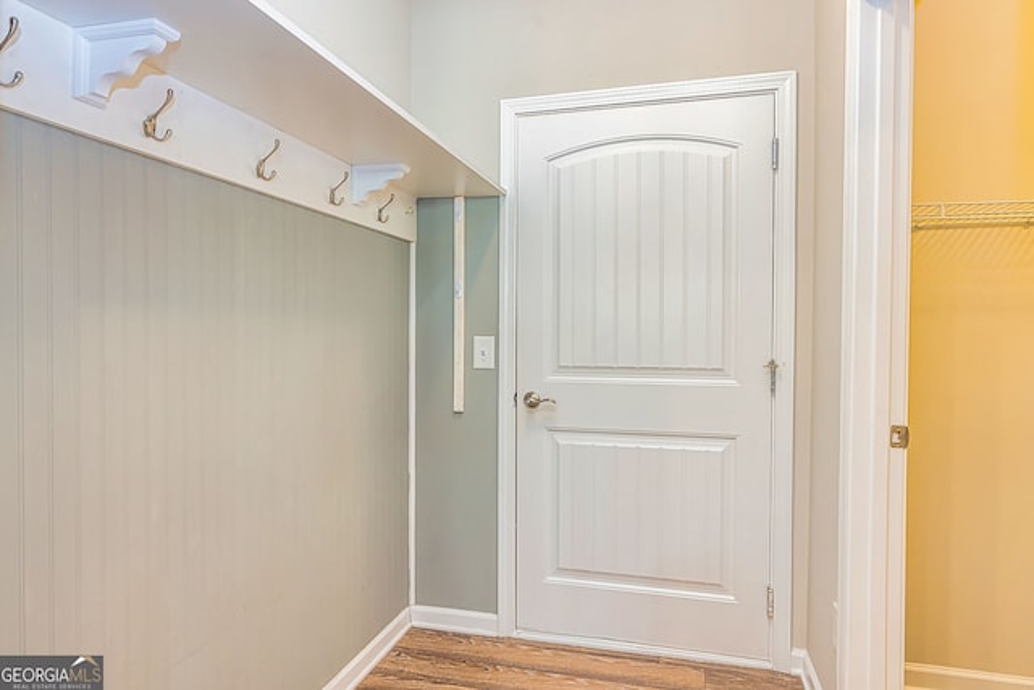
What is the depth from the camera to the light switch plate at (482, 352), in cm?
232.6
